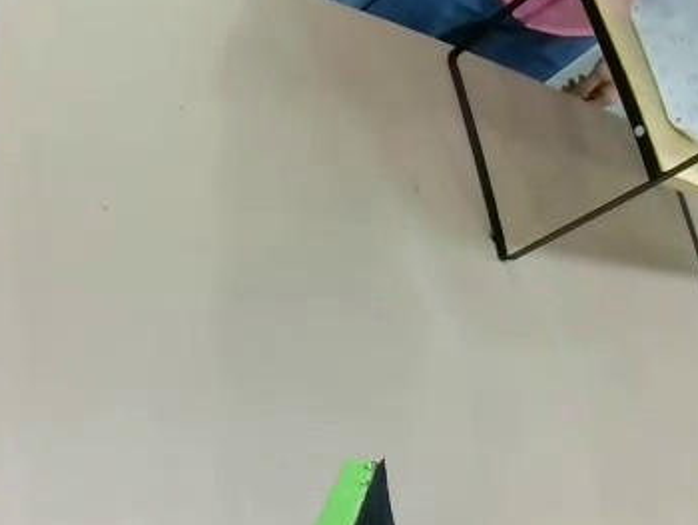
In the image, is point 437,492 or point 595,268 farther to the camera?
point 595,268

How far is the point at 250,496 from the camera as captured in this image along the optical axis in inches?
15.75

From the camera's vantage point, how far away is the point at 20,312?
364 millimetres

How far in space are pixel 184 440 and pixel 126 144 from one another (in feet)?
0.640

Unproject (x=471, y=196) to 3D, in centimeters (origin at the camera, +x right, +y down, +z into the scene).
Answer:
(11.1, -6.0, 64.2)

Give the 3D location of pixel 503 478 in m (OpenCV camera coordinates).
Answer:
(0.121, 0.163, 0.528)

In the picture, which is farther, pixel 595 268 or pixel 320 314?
pixel 595 268

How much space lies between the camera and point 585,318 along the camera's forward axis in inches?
26.55

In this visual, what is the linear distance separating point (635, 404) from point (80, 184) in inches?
21.69

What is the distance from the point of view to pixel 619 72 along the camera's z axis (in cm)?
52.4

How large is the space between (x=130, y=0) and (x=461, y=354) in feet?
1.221

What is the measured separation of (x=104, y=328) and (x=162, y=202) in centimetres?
9.8

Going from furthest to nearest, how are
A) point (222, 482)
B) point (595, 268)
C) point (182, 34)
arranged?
point (595, 268)
point (182, 34)
point (222, 482)

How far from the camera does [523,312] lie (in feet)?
2.029

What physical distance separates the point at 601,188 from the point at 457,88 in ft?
0.733

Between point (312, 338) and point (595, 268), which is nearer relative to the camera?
point (312, 338)

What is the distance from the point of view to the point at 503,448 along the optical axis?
0.539 meters

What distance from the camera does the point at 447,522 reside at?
1.572ft

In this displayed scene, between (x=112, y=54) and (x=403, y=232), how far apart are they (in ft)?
0.854

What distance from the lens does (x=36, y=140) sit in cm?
41.4

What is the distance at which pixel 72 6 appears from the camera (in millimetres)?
472

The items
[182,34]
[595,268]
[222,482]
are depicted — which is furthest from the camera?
[595,268]

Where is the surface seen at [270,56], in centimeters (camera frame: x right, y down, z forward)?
(-6.2, -16.7, 56.6)
